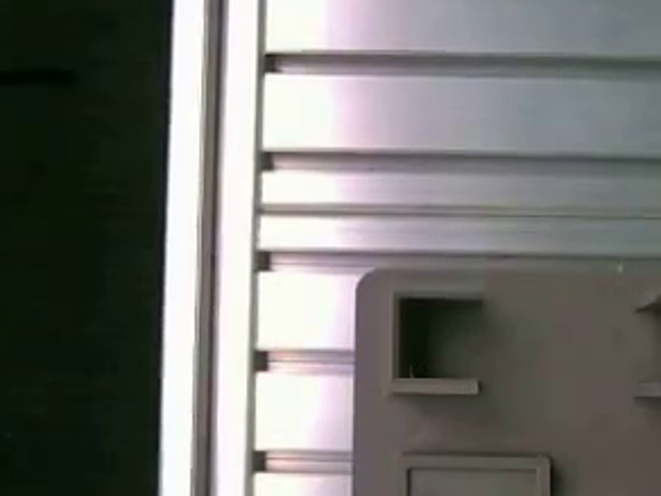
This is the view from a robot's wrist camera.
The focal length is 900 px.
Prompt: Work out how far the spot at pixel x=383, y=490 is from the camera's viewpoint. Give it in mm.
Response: 338 mm

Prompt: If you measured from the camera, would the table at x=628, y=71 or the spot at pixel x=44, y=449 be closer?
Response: The table at x=628, y=71

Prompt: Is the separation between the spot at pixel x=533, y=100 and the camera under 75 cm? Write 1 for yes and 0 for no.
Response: 1

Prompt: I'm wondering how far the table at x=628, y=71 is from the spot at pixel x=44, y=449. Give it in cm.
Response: 107.5 cm

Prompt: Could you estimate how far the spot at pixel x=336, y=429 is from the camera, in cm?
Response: 35.2 cm

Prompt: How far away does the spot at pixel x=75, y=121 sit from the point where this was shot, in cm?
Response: 130.0 cm

